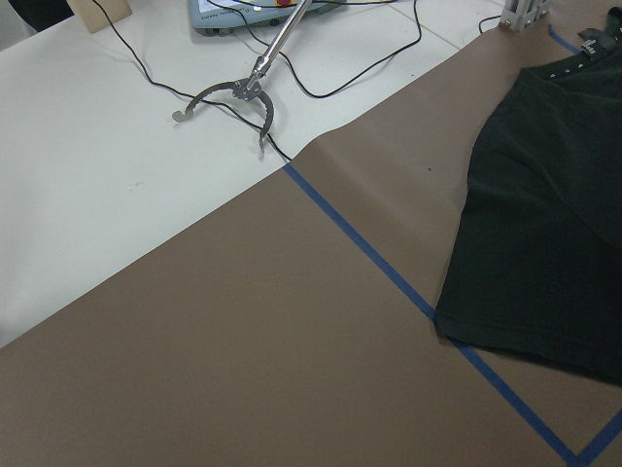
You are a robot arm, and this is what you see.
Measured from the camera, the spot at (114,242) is 622 millimeters away.
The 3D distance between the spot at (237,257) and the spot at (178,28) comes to 596 millimeters.
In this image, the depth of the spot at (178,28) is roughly 862 millimeters.
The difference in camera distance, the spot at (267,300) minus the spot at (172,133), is -271 millimeters.
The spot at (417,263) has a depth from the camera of 454 millimeters.
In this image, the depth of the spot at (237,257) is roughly 476 millimeters.
